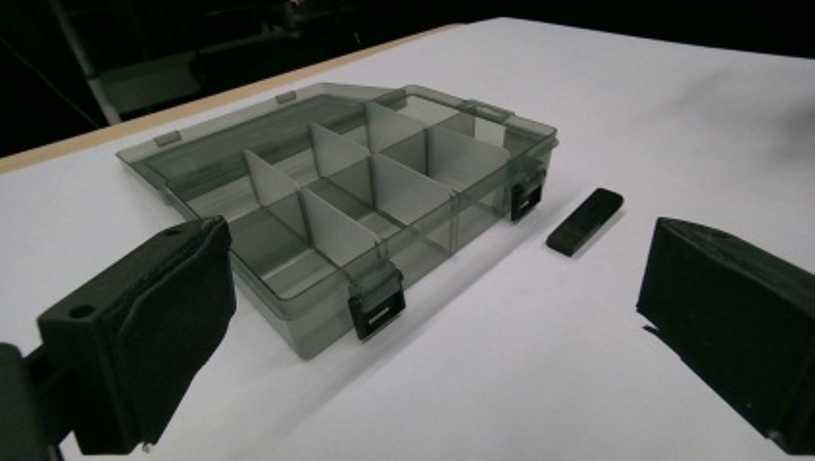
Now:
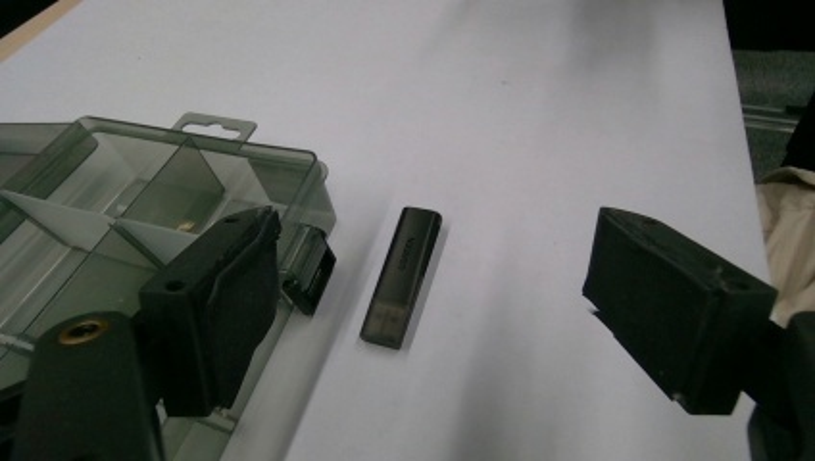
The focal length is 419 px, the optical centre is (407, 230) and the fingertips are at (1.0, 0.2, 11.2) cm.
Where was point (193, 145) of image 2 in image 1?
[473, 112]
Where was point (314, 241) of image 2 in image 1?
[539, 172]
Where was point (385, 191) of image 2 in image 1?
[583, 182]
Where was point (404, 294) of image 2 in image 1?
[587, 227]
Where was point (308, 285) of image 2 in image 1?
[519, 205]
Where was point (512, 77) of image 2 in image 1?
[708, 150]
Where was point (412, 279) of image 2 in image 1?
[594, 223]
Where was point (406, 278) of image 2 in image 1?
[589, 221]
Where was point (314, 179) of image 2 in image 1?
[544, 146]
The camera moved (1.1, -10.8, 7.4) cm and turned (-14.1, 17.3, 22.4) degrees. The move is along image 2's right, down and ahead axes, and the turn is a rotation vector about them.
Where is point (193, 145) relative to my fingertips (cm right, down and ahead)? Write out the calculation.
In image 1: (473, 112)
Lens distortion: small
Corrected for the turn = (473, 112) rotated by (14.1, -17.3, -22.4) degrees = (270, -4)
Parallax in y = -4 - 145 = -149 px
Pixels from centre = -4 - 230 = -234 px
Depth = (focal length * move down - pixels from centre * move ahead) / parallax = (419 * (-10.8) - (-234) * 7.4) / (-149) = (-4525.2 - (-1731.6)) / (-149) = -2793.6 / (-149) = 18.7 cm
Right of the camera = (x - centre x) * depth / focal length = (193 - 407) * 18.7 / 419 = -9.6 cm
Down from the camera = (y - centre y) * depth / focal length = (145 - 230) * 18.7 / 419 = -3.8 cm
From the fingertips = (right, down, depth) - fingertips = (-9.6, -3.8, 18.7) - (1.0, 0.2, 11.2) = (-10.6, -4.0, 7.5) cm
Between the fingers? no
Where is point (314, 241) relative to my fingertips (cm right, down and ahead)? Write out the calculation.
In image 1: (539, 172)
Lens distortion: small
Corrected for the turn = (539, 172) rotated by (14.1, -17.3, -22.4) degrees = (362, 43)
Parallax in y = 43 - 241 = -198 px
Pixels from centre = 43 - 230 = -187 px
Depth = (focal length * move down - pixels from centre * move ahead) / parallax = (419 * (-10.8) - (-187) * 7.4) / (-198) = (-4525.2 - (-1383.8)) / (-198) = -3141.4 / (-198) = 15.9 cm
Right of the camera = (x - centre x) * depth / focal length = (314 - 407) * 15.9 / 419 = -3.5 cm
Down from the camera = (y - centre y) * depth / focal length = (241 - 230) * 15.9 / 419 = 0.4 cm
From the fingertips = (right, down, depth) - fingertips = (-3.5, 0.4, 15.9) - (1.0, 0.2, 11.2) = (-4.5, 0.2, 4.7) cm
Between the fingers? no
